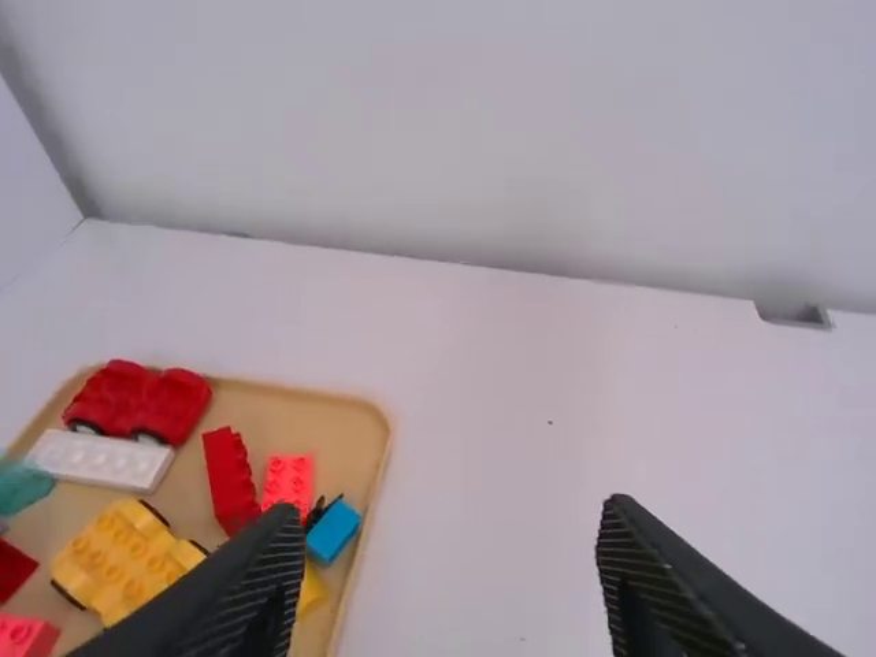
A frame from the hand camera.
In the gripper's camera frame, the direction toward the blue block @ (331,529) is down.
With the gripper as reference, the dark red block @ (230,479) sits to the left.
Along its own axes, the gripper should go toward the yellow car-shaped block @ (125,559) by 0.189 m to the left and 0.181 m down.
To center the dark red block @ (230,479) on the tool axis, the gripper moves 0.141 m to the left and 0.162 m down.
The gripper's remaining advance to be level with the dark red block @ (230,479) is 0.195 m.
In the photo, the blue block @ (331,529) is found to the left of the gripper.
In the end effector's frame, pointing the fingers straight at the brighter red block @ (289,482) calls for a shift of 0.110 m to the left and 0.179 m down.
